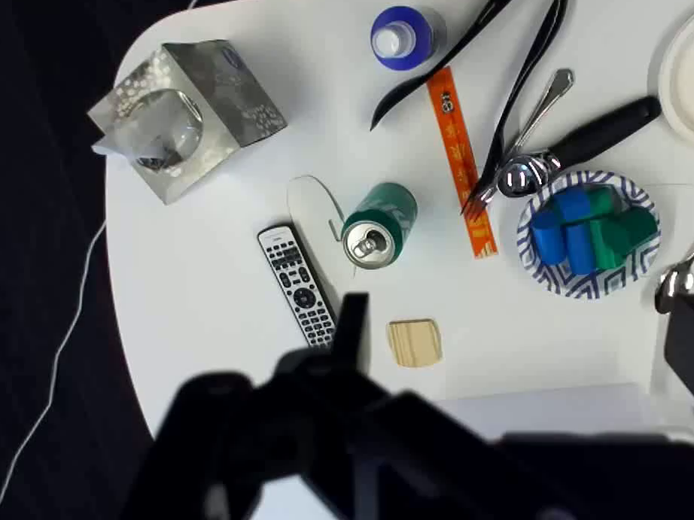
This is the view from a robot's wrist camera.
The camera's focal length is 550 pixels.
camera proximity the blue-and-white patterned bowl vs the bench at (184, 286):
blue-and-white patterned bowl
the green blocks depth (centimetres):
58
the blue-and-white patterned bowl breadth (centimetres):
15
the plastic box/the Sprite can farther from lens:
plastic box
